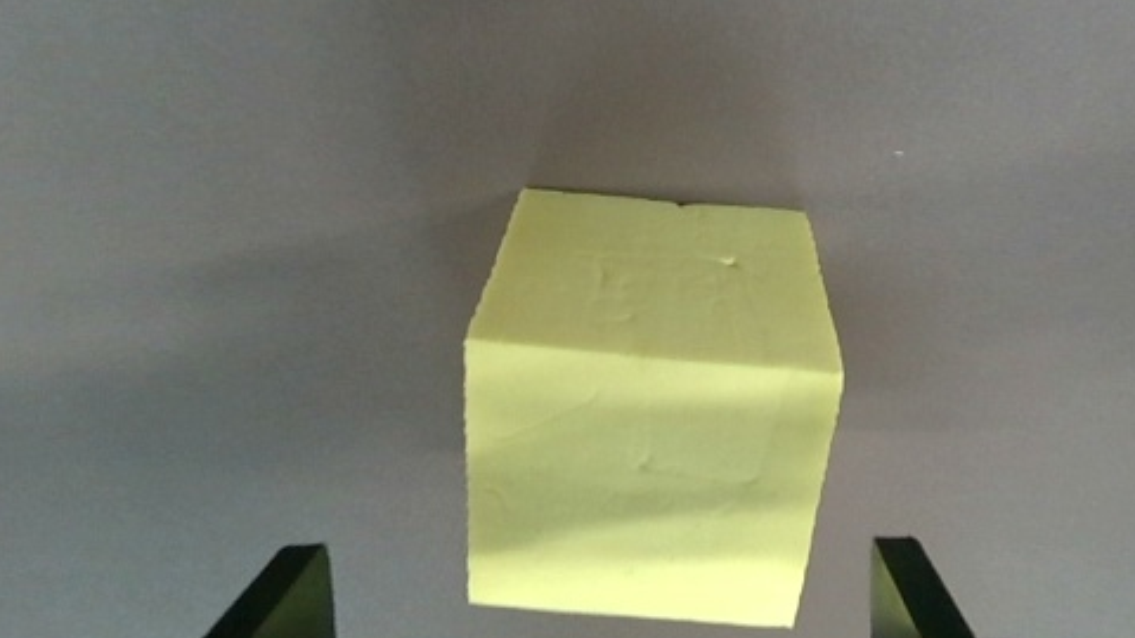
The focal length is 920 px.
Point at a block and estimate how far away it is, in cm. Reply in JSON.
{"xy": [653, 360], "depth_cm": 14.9}
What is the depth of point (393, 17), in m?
0.182
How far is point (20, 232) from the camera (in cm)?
20.7
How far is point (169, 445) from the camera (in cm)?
23.4
